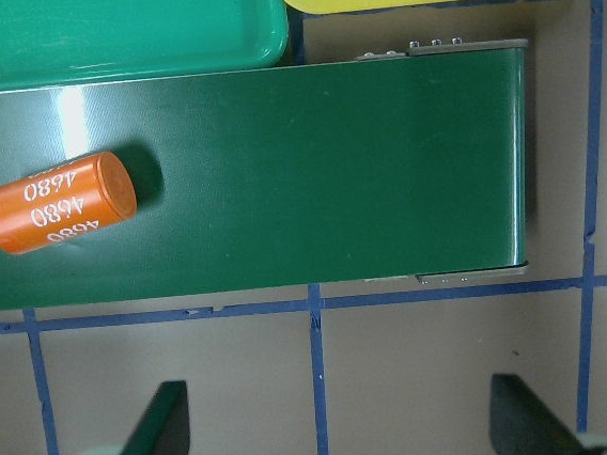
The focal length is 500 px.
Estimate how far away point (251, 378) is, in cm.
44.1
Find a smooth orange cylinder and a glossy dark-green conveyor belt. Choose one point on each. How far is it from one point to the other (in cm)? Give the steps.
Smooth orange cylinder: at (58, 204), depth: about 31.1 cm
Glossy dark-green conveyor belt: at (357, 169), depth: about 33.7 cm
Gap in the image plane: about 19.2 cm
Depth gap = 33.7 - 31.1 = 2.6 cm
Straight-line distance = sqrt(gap in the image plane^2 + depth gap^2) = sqrt(19.2^2 + 2.6^2) = 19.4 cm
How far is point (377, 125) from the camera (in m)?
0.332
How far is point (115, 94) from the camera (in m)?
0.328
